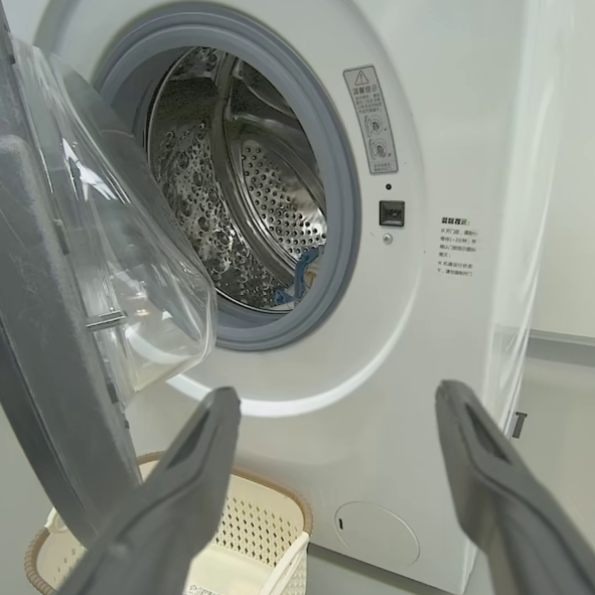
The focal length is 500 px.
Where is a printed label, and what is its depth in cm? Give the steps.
Location: (361, 78)
Edge pixels: (358, 68), (387, 173)
Size in pixels = √((387 − 358)² + (173 − 68)²) = 109 px
Real size ≈ 8.3 cm
Depth = focal length × real size ÷ size in pixels = 500 × 8.3 ÷ 109 = 38.1 cm
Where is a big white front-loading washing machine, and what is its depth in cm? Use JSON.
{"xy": [375, 171], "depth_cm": 41.5}
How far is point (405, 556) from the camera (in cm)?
59.2
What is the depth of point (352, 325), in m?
0.497
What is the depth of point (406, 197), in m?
0.413
